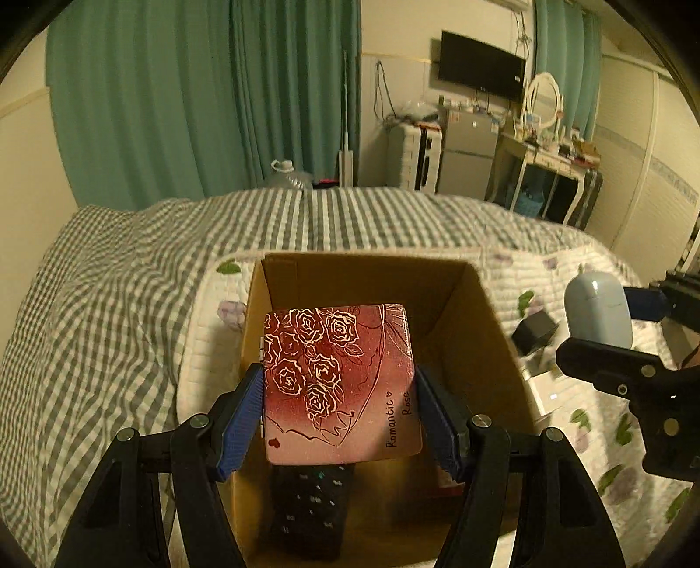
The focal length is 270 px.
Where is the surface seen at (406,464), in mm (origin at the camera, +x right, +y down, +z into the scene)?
(61, 150, 206)

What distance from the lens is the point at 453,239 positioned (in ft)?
1.211

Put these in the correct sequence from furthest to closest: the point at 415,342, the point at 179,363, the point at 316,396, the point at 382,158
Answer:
1. the point at 382,158
2. the point at 415,342
3. the point at 179,363
4. the point at 316,396

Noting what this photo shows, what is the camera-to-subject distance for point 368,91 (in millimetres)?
1505

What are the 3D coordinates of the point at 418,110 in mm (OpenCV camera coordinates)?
(498, -1191, 1338)

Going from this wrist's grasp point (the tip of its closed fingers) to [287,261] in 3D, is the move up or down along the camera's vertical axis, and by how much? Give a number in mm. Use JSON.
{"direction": "up", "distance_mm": 66}

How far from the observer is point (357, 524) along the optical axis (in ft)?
0.549

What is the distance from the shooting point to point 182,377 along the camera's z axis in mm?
209

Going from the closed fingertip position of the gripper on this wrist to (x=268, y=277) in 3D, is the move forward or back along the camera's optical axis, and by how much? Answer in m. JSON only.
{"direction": "forward", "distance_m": 0.093}

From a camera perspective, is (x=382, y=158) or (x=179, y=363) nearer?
(x=179, y=363)

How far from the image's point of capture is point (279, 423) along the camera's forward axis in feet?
0.327

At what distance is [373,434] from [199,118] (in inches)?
64.90

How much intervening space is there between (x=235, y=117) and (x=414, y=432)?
2.200m

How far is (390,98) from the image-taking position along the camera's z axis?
1524 mm

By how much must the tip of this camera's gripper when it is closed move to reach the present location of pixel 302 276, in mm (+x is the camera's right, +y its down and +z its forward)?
(-31, -54, 98)

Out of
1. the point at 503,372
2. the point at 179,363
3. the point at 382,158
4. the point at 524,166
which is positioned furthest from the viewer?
the point at 382,158

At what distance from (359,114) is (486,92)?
1.028 meters

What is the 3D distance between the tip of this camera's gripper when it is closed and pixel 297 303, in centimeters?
12.9

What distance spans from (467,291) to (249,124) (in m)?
2.112

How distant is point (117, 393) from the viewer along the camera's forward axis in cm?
18.4

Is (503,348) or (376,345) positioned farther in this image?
(503,348)

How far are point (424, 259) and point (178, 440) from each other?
0.210m

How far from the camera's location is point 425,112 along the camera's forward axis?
52.09 inches

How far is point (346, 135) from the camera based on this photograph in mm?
1802

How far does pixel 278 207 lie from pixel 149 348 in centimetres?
30.8

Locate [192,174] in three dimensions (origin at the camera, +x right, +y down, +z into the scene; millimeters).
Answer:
(-760, -647, 1138)

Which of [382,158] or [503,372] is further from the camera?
[382,158]
